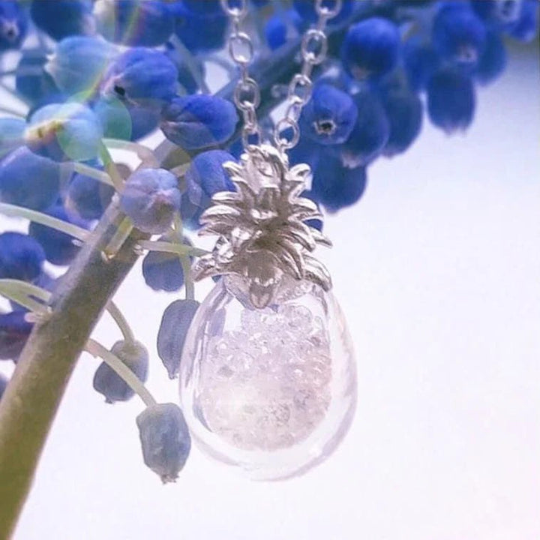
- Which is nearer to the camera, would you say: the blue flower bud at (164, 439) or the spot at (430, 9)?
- The nearer one is the blue flower bud at (164, 439).
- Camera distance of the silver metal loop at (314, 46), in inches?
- The silver metal loop at (314, 46) sits about 4.6 inches away.
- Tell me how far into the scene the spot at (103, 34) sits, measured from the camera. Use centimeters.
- Approximately 11.5 centimeters.
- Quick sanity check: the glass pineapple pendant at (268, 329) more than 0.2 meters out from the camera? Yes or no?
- No.
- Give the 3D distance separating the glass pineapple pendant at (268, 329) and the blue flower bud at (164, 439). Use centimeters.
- They're about 1.1 centimeters apart.
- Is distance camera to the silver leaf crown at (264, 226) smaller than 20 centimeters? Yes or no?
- Yes.
